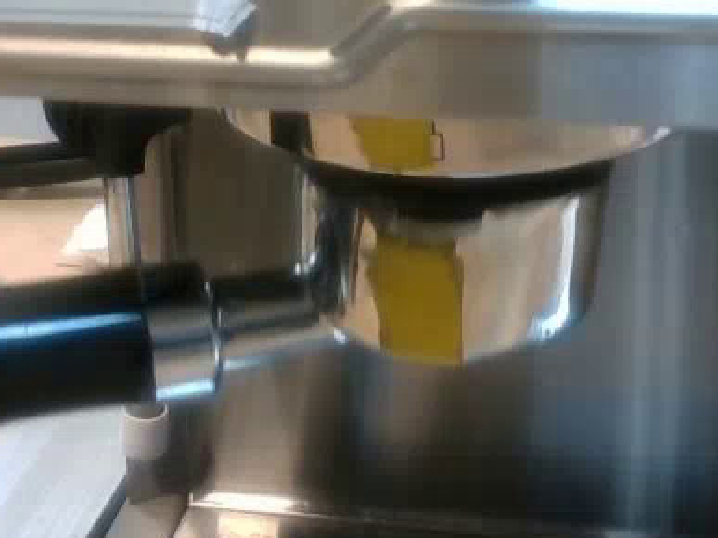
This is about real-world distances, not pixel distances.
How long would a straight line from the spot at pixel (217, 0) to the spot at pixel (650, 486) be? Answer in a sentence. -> It's about 20.4 centimeters.
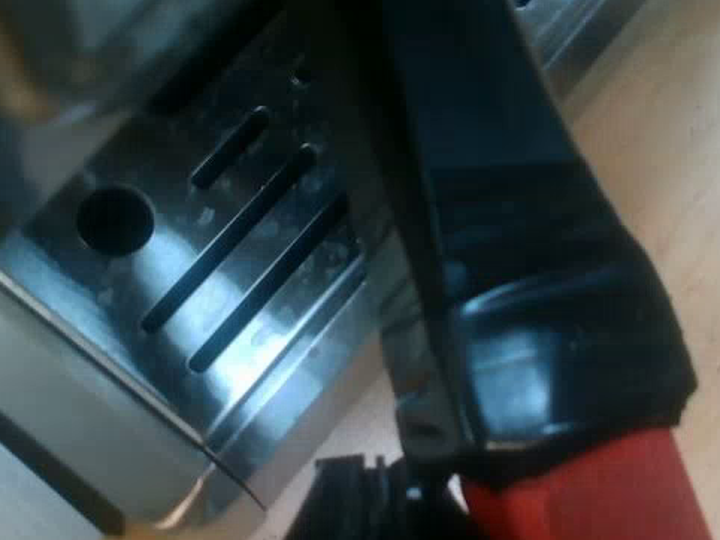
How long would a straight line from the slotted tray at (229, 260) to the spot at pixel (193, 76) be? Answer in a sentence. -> It's about 5.1 centimeters.
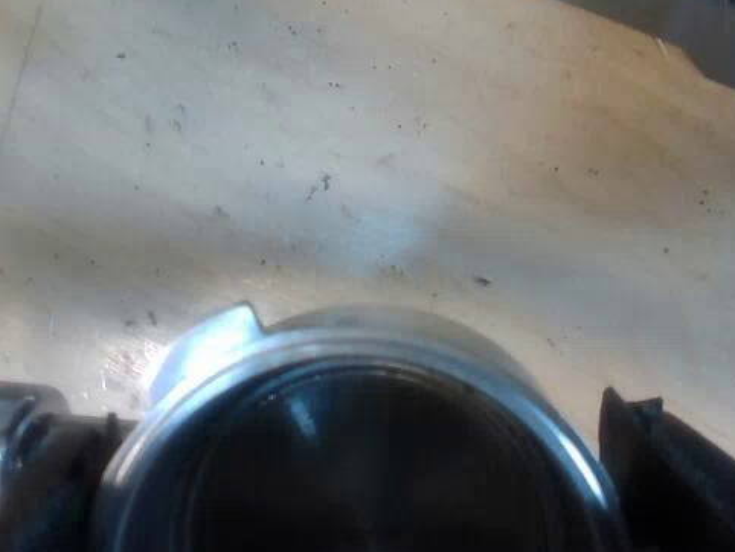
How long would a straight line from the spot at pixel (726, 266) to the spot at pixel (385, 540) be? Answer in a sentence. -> It's about 16.3 centimeters.
